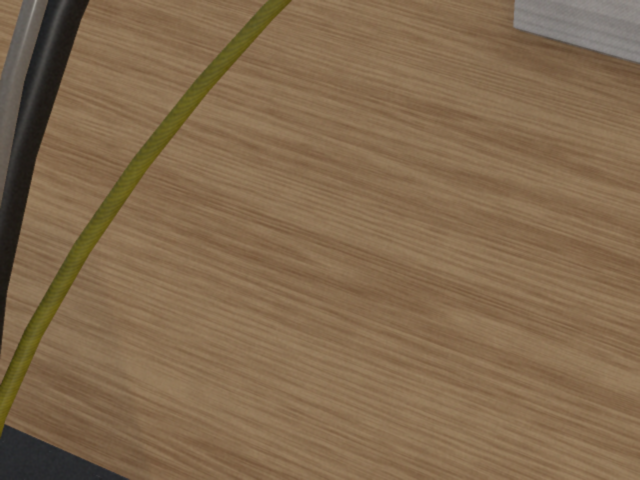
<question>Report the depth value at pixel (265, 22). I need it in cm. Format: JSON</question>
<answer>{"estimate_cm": 38.5}</answer>
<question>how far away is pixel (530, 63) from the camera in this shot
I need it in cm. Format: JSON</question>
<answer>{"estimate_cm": 61.4}</answer>
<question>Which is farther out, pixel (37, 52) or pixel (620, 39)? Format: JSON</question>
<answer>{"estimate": "pixel (620, 39)"}</answer>
